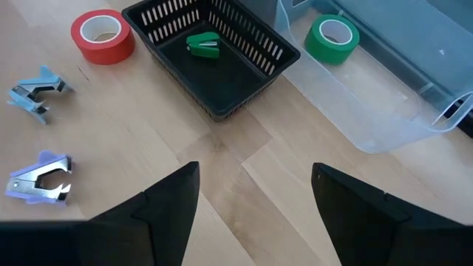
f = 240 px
Along the gripper's axis, how far is the black basket located at [225, 80] ahead of the jaws? Give it in cm. No need to be exact. Digits only.
19

What vertical correction in the tool frame aligns the tool tip with the red-orange tape roll located at [99, 22]? Give it in cm. No need to be exact. Digits only. Positive means down.
-8

find the forward offset of the red-orange tape roll located at [99, 22] from the fingertips along the tool axis
Give it in cm. No need to be exact. Digits only.
21

In order to align with the green tape roll located at [332, 40], should the arm translate left or right?
right

